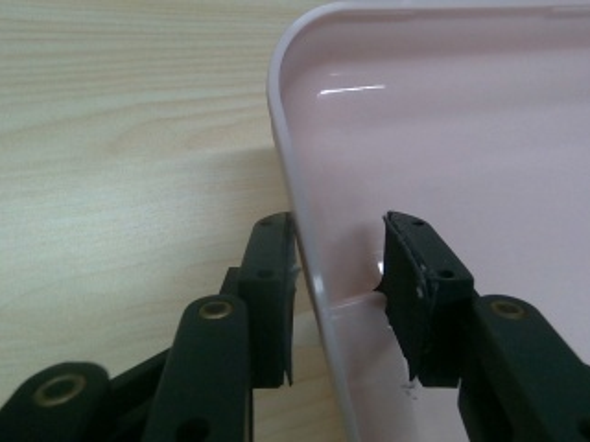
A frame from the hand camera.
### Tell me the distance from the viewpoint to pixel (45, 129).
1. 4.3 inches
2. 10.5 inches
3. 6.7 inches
3. 6.7 inches

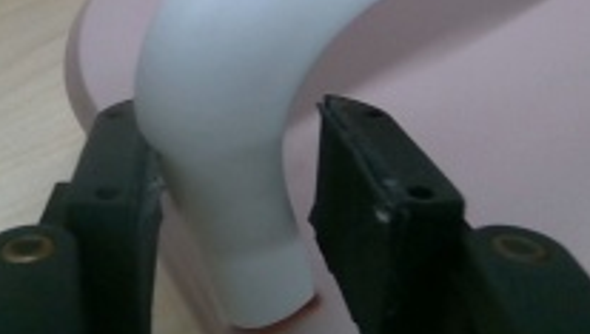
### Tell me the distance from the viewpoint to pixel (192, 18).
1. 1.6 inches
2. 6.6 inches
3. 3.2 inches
3. 3.2 inches

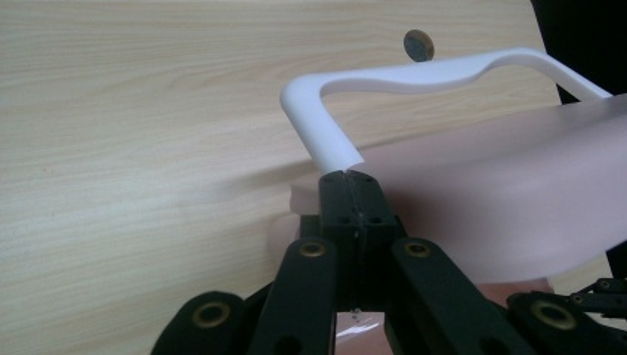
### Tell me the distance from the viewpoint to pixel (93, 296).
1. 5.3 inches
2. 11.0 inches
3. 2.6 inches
2. 11.0 inches

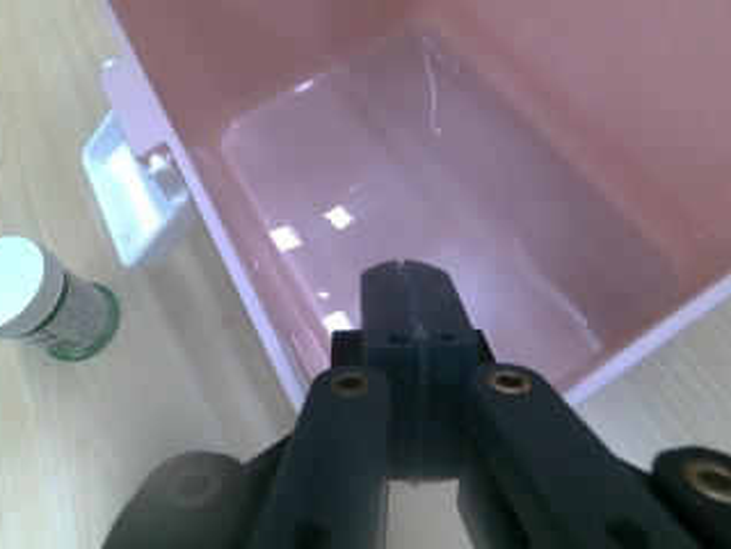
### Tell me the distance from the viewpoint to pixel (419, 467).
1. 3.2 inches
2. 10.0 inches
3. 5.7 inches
1. 3.2 inches

